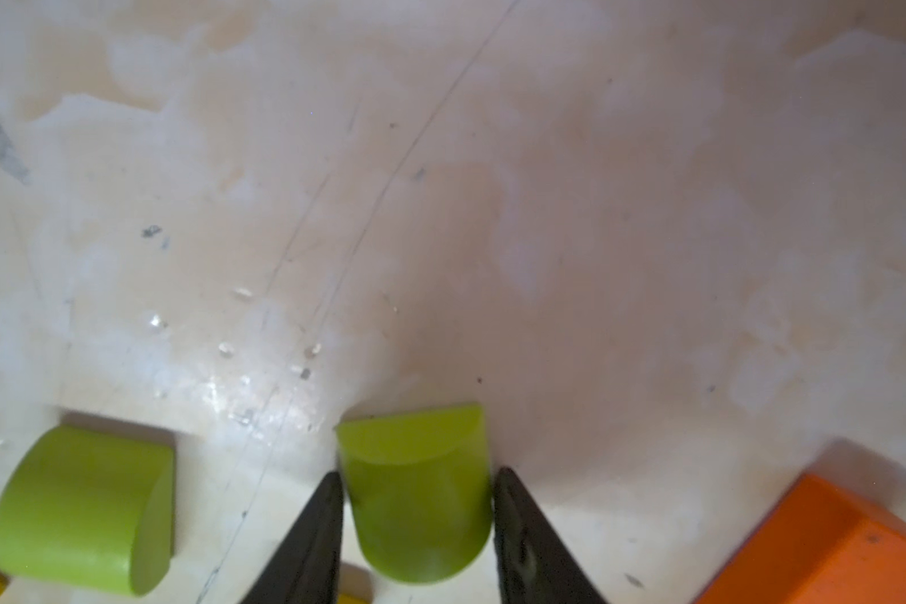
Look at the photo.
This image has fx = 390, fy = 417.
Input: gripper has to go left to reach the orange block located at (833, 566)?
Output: No
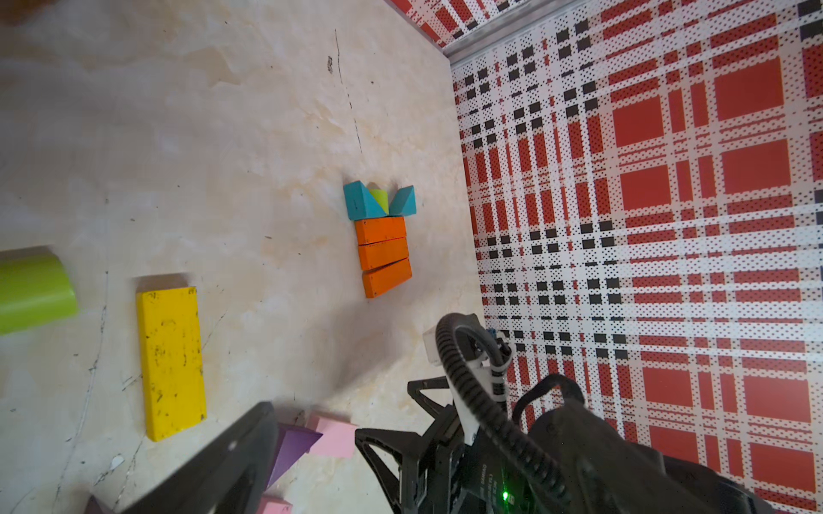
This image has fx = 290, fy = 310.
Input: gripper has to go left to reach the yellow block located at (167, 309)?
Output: Yes
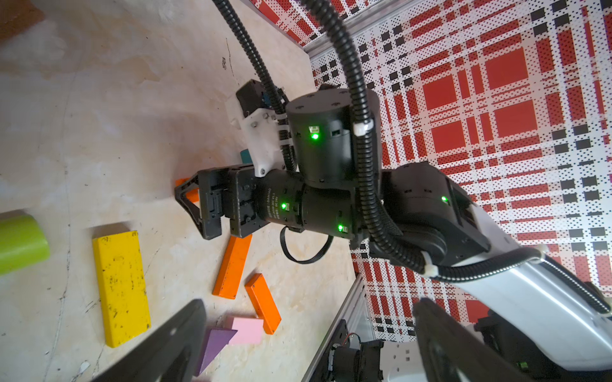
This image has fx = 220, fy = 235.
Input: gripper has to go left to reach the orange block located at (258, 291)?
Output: Yes
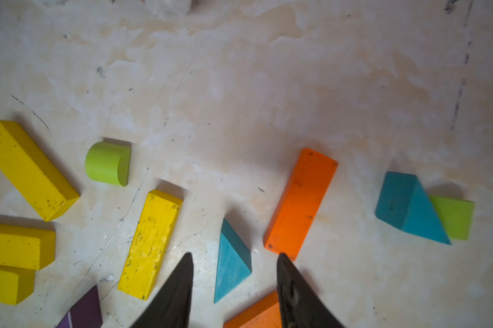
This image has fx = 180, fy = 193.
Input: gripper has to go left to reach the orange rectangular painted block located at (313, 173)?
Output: No
